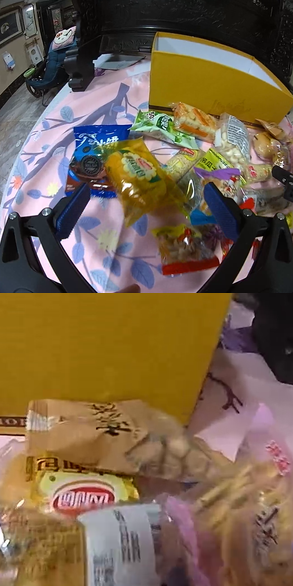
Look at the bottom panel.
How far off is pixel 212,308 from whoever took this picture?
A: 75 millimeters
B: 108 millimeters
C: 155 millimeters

C

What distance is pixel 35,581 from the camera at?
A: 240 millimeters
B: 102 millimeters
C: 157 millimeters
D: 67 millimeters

B

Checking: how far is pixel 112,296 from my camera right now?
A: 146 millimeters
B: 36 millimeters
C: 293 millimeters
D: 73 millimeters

A

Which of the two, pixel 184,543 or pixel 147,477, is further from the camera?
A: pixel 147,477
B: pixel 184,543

A

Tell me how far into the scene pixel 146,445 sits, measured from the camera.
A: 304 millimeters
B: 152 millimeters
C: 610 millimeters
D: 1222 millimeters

B

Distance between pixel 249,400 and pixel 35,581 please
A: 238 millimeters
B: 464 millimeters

A

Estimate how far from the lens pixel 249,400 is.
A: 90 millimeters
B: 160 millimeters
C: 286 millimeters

C

